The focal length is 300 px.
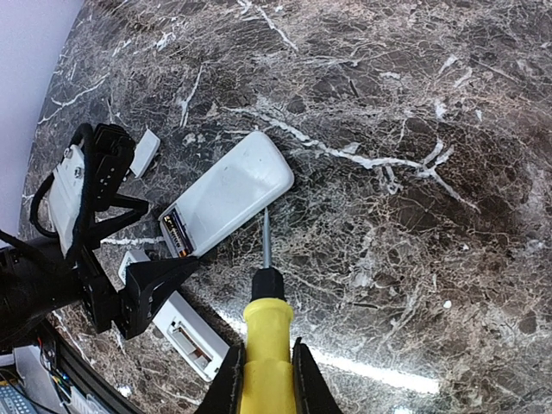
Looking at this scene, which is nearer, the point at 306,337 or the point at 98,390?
the point at 306,337

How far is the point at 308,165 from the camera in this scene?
0.224 m

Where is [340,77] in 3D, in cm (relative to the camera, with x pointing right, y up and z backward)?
(5.8, 10.5, -21.8)

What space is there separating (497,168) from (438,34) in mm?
117

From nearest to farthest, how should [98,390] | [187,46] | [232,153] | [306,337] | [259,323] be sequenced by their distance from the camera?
[259,323]
[306,337]
[232,153]
[187,46]
[98,390]

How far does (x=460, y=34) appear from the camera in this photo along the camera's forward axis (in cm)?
17.6

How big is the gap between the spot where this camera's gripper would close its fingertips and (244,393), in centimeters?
2.7

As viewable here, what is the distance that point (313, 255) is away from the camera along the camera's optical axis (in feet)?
0.709

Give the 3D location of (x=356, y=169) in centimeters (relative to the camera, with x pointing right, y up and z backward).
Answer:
(6.5, 2.8, -20.8)

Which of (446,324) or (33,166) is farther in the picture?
(33,166)

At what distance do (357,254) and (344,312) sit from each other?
4.4 cm

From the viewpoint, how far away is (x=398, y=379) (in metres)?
0.177

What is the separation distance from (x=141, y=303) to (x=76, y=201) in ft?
0.270

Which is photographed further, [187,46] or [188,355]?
[187,46]

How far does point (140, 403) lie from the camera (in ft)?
0.936

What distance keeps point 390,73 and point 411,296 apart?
0.167 m

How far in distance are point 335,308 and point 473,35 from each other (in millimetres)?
245

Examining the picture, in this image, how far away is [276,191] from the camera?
0.215m

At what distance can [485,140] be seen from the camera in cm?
16.7

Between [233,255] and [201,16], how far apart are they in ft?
0.905

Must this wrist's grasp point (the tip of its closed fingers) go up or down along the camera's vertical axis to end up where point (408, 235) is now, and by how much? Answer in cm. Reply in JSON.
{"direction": "up", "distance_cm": 3.2}

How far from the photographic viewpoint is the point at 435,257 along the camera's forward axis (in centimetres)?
17.8

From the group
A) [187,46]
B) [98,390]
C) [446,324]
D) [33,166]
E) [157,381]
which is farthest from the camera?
[33,166]

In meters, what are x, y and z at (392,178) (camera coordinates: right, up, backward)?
(0.088, 0.021, -0.196)

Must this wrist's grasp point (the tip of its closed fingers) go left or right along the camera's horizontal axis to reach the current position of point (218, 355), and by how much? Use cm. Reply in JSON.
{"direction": "left", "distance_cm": 4.1}

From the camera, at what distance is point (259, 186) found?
8.62 inches

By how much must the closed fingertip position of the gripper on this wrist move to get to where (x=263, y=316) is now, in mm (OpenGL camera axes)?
(-2, 14, -5)
